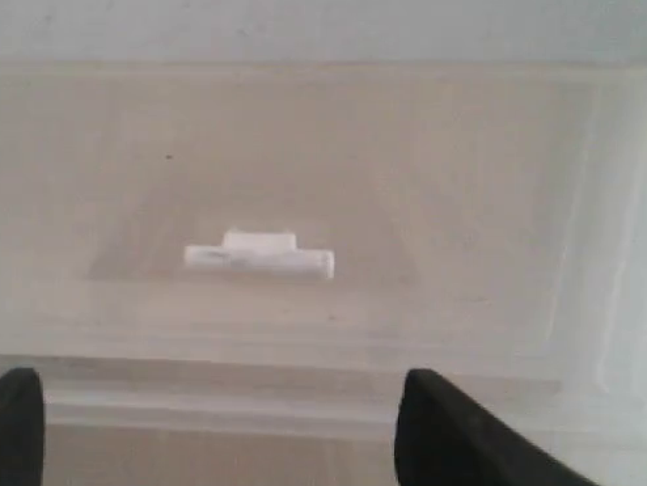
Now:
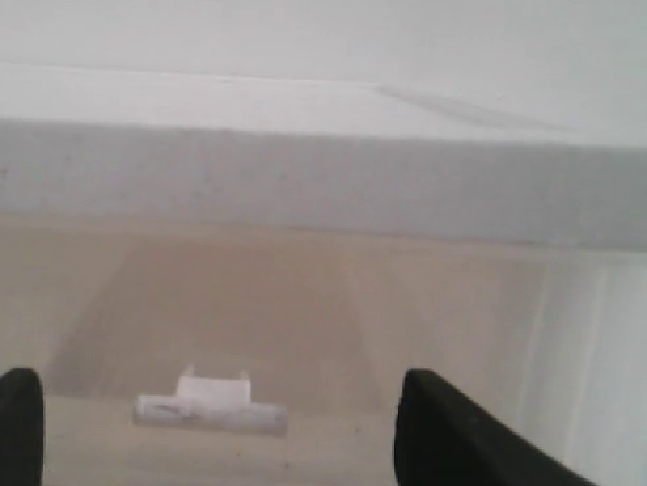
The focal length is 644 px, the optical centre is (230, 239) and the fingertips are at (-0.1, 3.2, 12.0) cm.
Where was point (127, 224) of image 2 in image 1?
[172, 71]
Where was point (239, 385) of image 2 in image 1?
[284, 237]
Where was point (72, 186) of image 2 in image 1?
[116, 31]
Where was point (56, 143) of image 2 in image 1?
out of view
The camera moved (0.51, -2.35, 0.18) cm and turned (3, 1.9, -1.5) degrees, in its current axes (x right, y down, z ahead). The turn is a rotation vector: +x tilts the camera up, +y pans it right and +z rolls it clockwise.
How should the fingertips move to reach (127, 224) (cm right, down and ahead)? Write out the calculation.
In image 1: (172, 71)
Lens distortion: small
With the camera's turn undone = (172, 71) rotated by (-3, -1.9, 1.5) degrees = (155, 104)
Disparity in y = 104 − 224 = -120 px
Pixels from centre = 104 − 239 = -135 px
Depth = (focal length × move down − pixels from centre × move ahead) ÷ disparity = (644 × (-2.35) − (-135) × 0.18) ÷ (-120) = (-1513.4 − (-24.3)) ÷ (-120) = -1489.1 ÷ (-120) = 12.4 cm
Right of the camera = (x − centre x) × depth ÷ focal length = (127 − 230) × 12.4 ÷ 644 = -2.0 cm
Down from the camera = (y − centre y) × depth ÷ focal length = (224 − 239) × 12.4 ÷ 644 = -0.3 cm
From the fingertips = (right, down, depth) − fingertips = (-2.0, -0.3, 12.4) − (-0.1, 3.2, 12.0) = (-1.9, -3.5, 0.4) cm
Between the fingers? no
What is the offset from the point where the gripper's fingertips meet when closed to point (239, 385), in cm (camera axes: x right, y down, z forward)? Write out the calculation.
In image 1: (284, 237)
Lens distortion: small
With the camera's turn undone = (284, 237) rotated by (-3, -1.9, 1.5) degrees = (262, 272)
Disparity in y = 272 − 385 = -113 px
Pixels from centre = 272 − 239 = 33 px
Depth = (focal length × move down − pixels from centre × move ahead) ÷ disparity = (644 × (-2.35) − 33 × 0.18) ÷ (-113) = (-1513.4 − 5.94) ÷ (-113) = -1519.34 ÷ (-113) = 13.4 cm
Right of the camera = (x − centre x) × depth ÷ focal length = (239 − 230) × 13.4 ÷ 644 = 0.2 cm
Down from the camera = (y − centre y) × depth ÷ focal length = (385 − 239) × 13.4 ÷ 644 = 3.0 cm
From the fingertips = (right, down, depth) − fingertips = (0.2, 3.0, 13.4) − (-0.1, 3.2, 12.0) = (0.3, -0.2, 1.4) cm
Between the fingers? maybe
